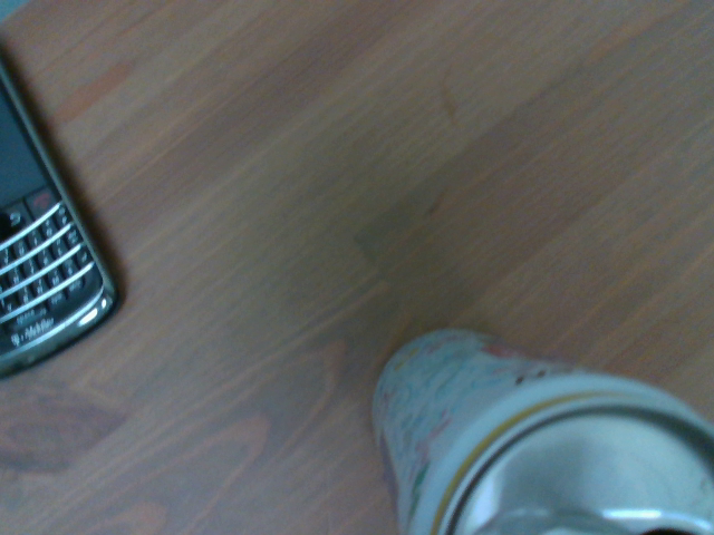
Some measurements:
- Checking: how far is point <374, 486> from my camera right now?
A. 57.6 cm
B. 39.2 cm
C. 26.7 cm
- C
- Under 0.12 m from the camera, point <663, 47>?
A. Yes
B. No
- B
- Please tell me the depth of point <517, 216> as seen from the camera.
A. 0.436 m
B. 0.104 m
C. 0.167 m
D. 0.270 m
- D
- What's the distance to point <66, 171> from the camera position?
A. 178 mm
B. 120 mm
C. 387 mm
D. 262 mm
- D
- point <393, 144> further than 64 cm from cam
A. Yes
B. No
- B
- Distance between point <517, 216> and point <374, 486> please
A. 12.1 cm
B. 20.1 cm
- A
